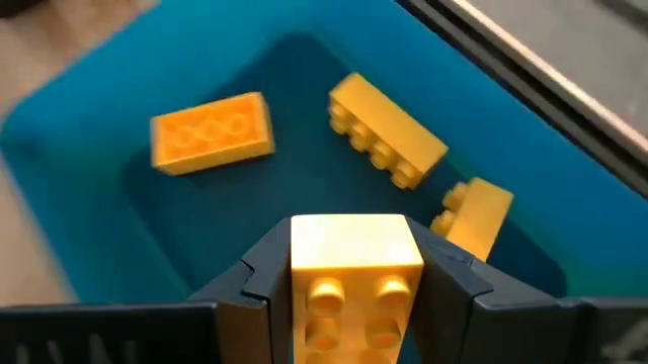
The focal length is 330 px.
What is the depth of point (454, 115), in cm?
16.3
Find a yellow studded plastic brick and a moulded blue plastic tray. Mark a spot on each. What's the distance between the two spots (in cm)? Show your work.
Yellow studded plastic brick: at (356, 273), depth ≈ 7.6 cm
Moulded blue plastic tray: at (91, 120), depth ≈ 18.9 cm
Offset in the image plane ≈ 15.2 cm
Depth offset = 18.9 - 7.6 = 11.3 cm
Straight-line distance = √(offset in the image plane² + depth offset²) = √(15.2² + 11.3²) = 18.9 cm
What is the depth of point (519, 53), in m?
0.192
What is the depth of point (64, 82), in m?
0.166
